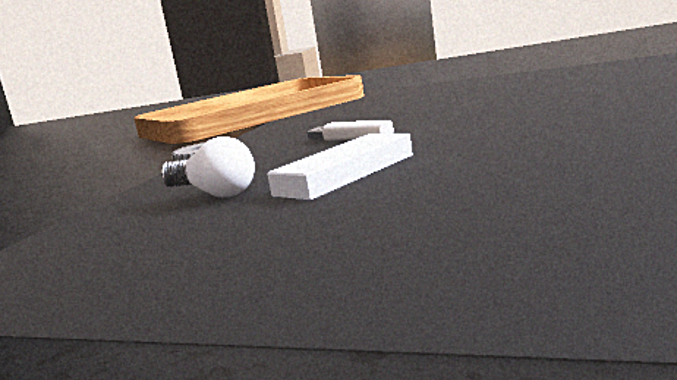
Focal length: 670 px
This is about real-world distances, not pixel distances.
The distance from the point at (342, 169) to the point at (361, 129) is 3.7 in.
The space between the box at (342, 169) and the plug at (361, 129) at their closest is 1.3 in.
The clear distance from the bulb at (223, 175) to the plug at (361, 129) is 3.4 in.
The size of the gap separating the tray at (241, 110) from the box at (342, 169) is 7.6 in.
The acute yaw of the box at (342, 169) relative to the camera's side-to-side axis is 48°.
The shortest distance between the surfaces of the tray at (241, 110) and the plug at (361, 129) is 4.5 in.
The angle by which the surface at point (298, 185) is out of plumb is 0°.
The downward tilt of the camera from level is 15°.
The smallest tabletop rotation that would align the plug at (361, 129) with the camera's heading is 52°.
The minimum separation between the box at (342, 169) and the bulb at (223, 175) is 0.5 in.
